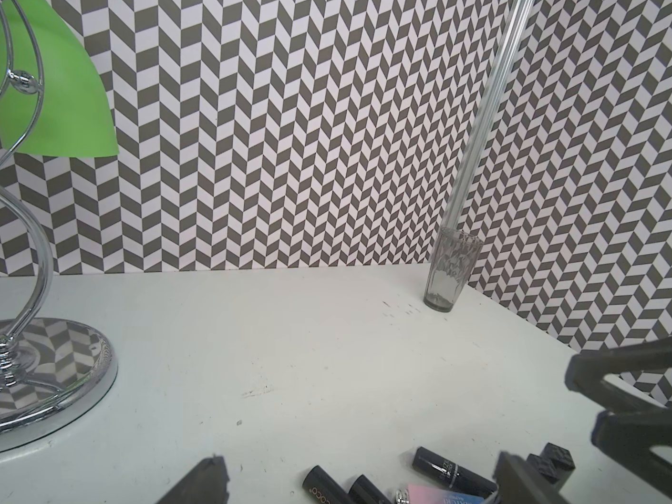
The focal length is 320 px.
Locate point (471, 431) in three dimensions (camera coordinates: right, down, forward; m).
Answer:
(0.156, 0.194, 0.345)

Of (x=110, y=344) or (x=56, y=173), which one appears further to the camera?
(x=56, y=173)

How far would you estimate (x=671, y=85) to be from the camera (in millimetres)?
541

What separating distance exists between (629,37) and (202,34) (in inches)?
28.27

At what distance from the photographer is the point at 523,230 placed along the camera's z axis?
73.1cm

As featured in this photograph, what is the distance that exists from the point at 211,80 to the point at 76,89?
0.744 feet

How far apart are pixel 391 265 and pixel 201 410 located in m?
0.60

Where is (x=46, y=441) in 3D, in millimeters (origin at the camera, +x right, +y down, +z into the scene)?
(-230, 142, 252)

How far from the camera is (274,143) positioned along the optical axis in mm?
567

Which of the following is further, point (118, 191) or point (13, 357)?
point (118, 191)

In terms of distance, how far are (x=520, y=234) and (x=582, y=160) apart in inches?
7.01

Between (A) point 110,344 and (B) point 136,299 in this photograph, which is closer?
(A) point 110,344

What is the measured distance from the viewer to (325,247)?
70.3cm

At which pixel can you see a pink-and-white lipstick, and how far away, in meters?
(447, 500), 0.249 meters

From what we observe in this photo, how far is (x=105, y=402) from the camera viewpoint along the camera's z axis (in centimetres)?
29.3

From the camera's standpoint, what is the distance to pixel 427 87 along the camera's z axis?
69.5 centimetres

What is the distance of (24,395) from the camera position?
26.8cm

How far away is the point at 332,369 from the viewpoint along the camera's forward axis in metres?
0.40
